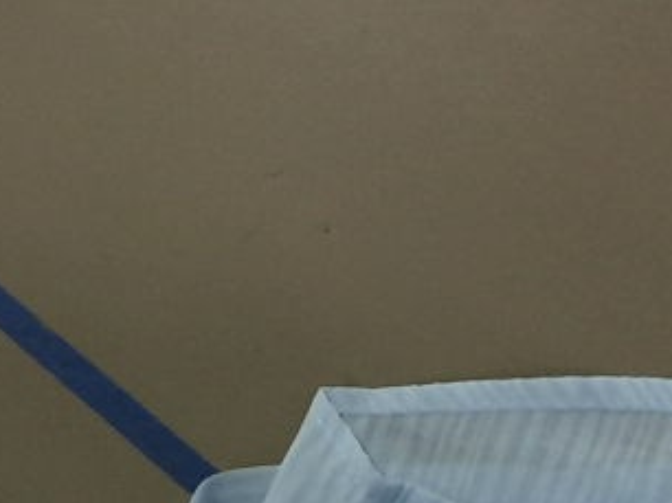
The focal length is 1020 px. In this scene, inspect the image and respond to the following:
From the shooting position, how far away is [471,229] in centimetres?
26.0

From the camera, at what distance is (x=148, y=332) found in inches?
11.07

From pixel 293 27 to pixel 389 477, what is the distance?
0.124 meters

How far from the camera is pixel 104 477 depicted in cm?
28.0

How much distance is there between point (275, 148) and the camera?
27.7 centimetres

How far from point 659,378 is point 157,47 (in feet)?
0.536

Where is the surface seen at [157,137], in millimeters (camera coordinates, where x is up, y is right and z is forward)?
(33, -51, 288)

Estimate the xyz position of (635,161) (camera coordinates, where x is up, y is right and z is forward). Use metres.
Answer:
(0.022, 0.073, 0.250)

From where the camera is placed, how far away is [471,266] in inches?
10.18

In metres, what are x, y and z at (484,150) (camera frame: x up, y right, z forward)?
(0.026, 0.038, 0.261)

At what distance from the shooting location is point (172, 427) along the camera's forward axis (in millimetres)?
276

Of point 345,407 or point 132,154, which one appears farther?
point 132,154

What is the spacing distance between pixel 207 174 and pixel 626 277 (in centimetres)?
11.5

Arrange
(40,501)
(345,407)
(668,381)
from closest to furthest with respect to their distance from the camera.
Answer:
1. (668,381)
2. (345,407)
3. (40,501)

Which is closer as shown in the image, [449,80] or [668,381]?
[668,381]

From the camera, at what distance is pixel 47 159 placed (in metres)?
0.298

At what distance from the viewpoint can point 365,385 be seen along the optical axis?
26.2 centimetres

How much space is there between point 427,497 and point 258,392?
0.052m

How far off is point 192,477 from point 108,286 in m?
0.058

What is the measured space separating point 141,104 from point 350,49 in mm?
63

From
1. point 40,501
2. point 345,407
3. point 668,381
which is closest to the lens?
point 668,381

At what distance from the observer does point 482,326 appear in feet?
0.840
